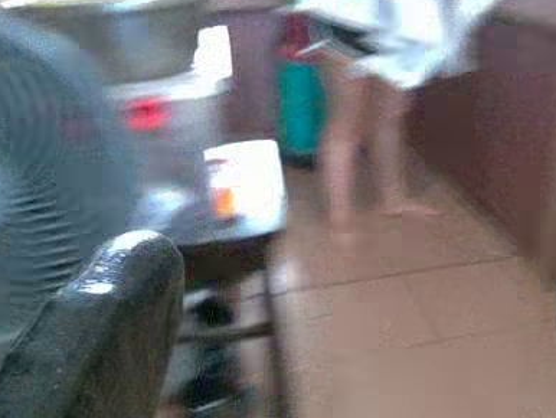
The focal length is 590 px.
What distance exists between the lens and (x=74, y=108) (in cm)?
45.4

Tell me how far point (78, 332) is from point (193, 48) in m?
0.82

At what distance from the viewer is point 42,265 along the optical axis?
0.48 m

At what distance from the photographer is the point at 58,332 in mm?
71

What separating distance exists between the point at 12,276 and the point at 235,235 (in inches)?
17.32

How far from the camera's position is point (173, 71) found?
0.83 metres

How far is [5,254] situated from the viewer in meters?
0.48

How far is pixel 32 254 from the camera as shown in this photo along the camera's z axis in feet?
1.58

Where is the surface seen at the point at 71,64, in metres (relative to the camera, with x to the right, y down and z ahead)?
(-0.149, -0.105, 0.447)

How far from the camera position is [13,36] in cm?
43.4

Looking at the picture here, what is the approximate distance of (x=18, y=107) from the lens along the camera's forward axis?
1.479ft

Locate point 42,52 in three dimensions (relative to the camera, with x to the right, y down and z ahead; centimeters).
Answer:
(-16.6, -11.1, 44.0)

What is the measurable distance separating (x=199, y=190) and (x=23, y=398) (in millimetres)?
803

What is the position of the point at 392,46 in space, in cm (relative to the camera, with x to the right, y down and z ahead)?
(25.6, -36.1, 130.4)

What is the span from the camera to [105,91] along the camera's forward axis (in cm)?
46.0
